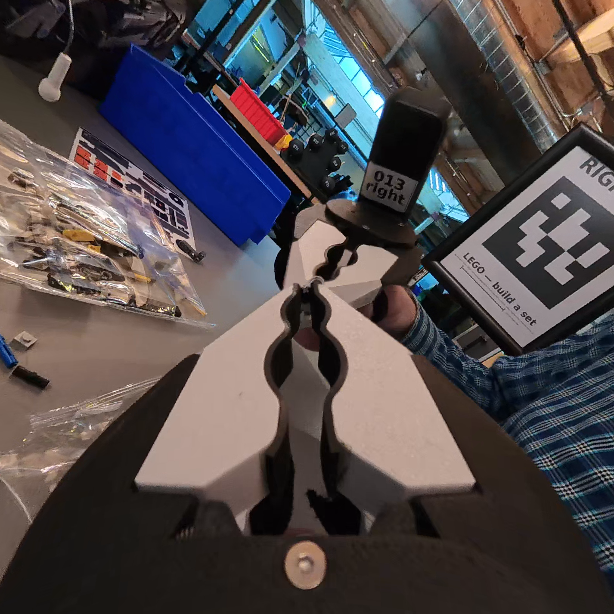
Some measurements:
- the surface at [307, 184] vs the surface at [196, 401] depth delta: 171.5 centimeters
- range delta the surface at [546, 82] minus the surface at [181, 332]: 335.6 centimeters
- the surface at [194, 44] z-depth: 351.7 centimeters
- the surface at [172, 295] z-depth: 32.2 centimeters
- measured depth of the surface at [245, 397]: 8.1 centimeters
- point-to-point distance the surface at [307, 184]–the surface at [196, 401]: 182.9 centimeters
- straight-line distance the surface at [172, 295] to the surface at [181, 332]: 4.0 centimeters
